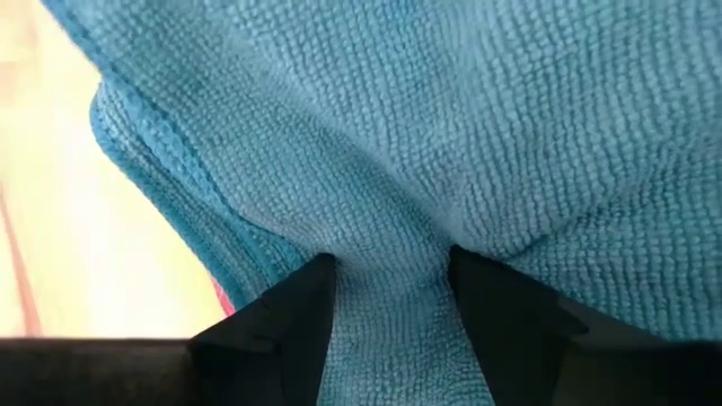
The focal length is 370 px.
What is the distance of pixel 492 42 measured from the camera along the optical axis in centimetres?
7.2

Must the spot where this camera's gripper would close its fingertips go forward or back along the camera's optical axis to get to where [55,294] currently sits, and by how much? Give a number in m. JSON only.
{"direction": "forward", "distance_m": 0.034}

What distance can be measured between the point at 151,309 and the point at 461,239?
0.363ft

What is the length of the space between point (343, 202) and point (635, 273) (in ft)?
0.22

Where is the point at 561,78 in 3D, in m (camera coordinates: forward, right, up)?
(0.072, 0.039, 0.026)

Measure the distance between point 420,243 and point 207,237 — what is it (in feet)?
0.20

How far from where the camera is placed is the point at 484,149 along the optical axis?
78 millimetres

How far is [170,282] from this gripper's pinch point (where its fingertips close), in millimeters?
77

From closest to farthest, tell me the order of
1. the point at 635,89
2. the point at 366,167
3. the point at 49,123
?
the point at 635,89 < the point at 366,167 < the point at 49,123

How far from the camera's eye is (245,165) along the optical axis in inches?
3.75

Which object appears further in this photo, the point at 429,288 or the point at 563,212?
the point at 429,288

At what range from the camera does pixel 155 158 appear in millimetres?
99

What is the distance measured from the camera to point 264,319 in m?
0.07

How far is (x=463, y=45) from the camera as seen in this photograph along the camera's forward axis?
75 mm

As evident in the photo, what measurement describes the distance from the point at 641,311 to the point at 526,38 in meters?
0.07

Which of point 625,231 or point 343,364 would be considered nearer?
point 625,231

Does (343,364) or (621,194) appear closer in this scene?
(621,194)

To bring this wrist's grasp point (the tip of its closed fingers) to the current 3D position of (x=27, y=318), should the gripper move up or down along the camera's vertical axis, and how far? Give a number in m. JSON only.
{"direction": "down", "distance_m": 0.028}

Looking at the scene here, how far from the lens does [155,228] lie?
118 mm

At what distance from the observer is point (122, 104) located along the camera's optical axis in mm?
93

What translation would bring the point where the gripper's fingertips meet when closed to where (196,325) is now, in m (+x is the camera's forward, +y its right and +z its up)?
(0.015, -0.067, -0.021)

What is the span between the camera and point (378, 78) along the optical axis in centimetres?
8.1

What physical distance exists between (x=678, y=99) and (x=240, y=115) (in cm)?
9.3

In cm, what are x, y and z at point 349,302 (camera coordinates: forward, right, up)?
(10.7, -0.4, -2.8)

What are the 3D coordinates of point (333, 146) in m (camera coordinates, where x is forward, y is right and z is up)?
(0.092, -0.008, 0.015)

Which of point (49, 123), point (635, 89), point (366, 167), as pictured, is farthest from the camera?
point (49, 123)
